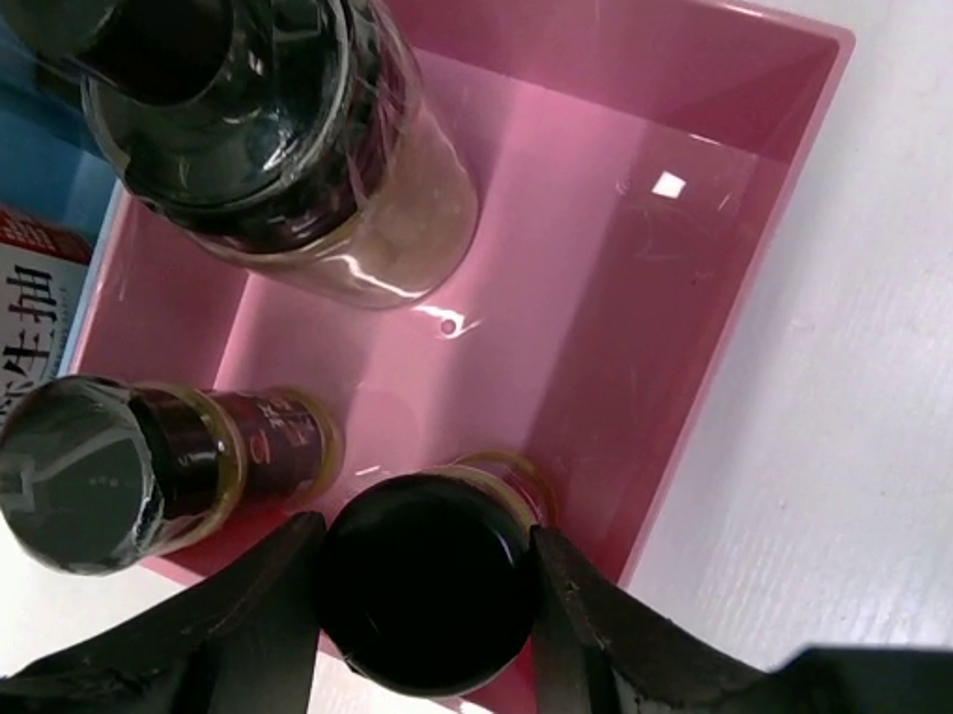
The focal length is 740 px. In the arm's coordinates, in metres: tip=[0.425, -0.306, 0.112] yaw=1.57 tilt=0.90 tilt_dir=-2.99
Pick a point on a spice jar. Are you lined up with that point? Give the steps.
Spice jar: pixel (113, 475)
Going straight down, the gripper lands at: (425, 537)
Gap right in the image ≈ -0.059 m
Gap up in the image ≈ 0.013 m
Image right, in the arm's axes = (cos(yaw), sin(yaw)) = (cos(1.57), sin(1.57)) = (0.001, 1.000)
Image up, in the arm's axes = (-sin(yaw), cos(yaw)) = (-1.000, 0.001)
Move = gap right × image right + gap up × image up = -0.059 × (0.001, 1.000) + 0.013 × (-1.000, 0.001) = (-0.013, -0.059) m
Target = tip + move = (0.425, -0.306) + (-0.013, -0.059) = (0.412, -0.365) m
Distance to move = √((-0.013)² + (-0.059)²) = 0.060 m
Lined up (within 0.02 m)? 0.060 ≥ 0.02, so no
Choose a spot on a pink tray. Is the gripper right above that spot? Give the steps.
Pink tray: pixel (632, 131)
Going straight down, the gripper lands at: (425, 537)
Gap right in the image ≈ 0.043 m
Gap up in the image ≈ 0.115 m
Image right, in the arm's axes = (cos(yaw), sin(yaw)) = (cos(1.57), sin(1.57)) = (0.001, 1.000)
Image up, in the arm's axes = (-sin(yaw), cos(yaw)) = (-1.000, 0.001)
Move = gap right × image right + gap up × image up = 0.043 × (0.001, 1.000) + 0.115 × (-1.000, 0.001) = (-0.115, 0.043) m
Target = tip + move = (0.425, -0.306) + (-0.115, 0.043) = (0.310, -0.263) m
Distance to move = √((-0.115)² + 0.043²) = 0.123 m
Lined up (within 0.02 m)? 0.123 ≥ 0.02, so no
